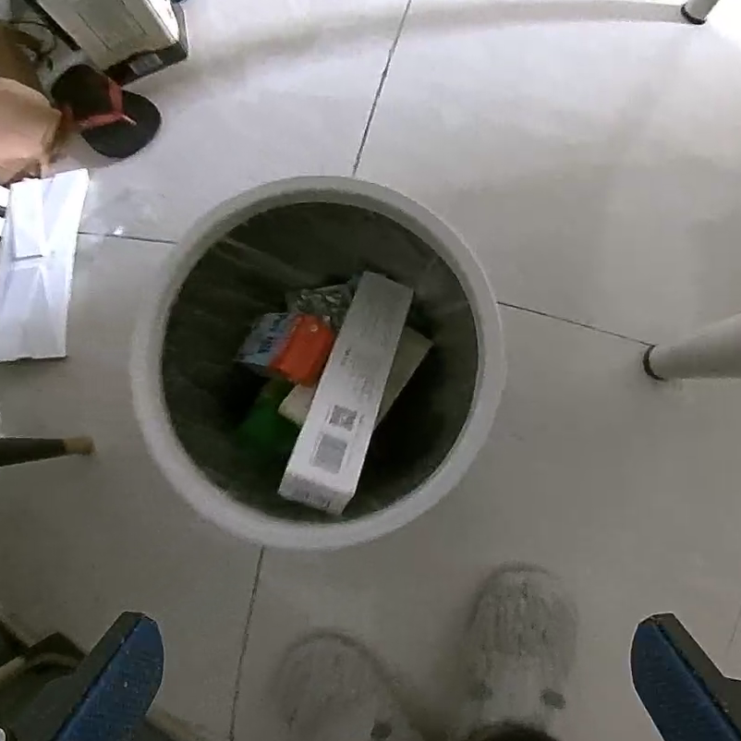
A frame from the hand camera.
From the image, the width of the long white toothpaste box near 325,464 is estimated at 4.7 cm.
The Euclidean distance from the trash bin near 289,235 to the long white toothpaste box near 325,464 measures 18.4 cm.
